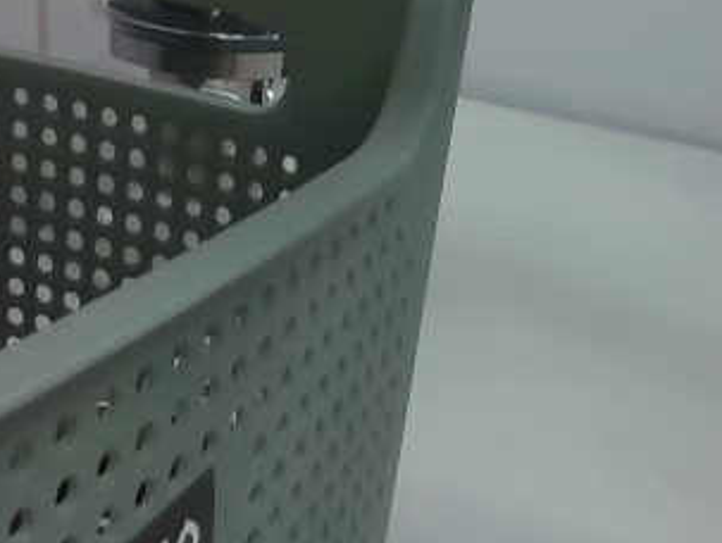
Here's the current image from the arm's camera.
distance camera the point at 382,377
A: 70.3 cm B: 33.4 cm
B: 33.4 cm
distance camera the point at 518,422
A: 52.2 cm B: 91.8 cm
A: 52.2 cm
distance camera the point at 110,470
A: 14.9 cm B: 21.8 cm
B: 21.8 cm
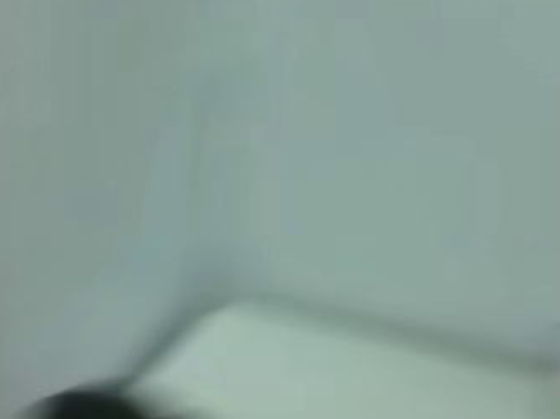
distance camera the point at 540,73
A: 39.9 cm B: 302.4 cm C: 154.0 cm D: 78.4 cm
D: 78.4 cm
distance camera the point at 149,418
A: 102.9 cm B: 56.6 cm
B: 56.6 cm
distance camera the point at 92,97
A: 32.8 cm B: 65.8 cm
B: 65.8 cm
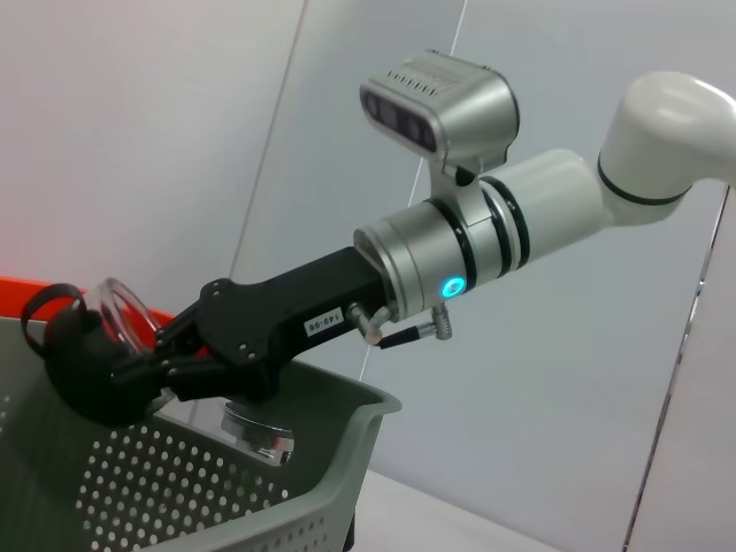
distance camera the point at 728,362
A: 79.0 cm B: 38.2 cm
A: 79.0 cm
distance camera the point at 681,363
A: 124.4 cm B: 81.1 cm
B: 81.1 cm
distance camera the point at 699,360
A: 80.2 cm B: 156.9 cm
A: 80.2 cm
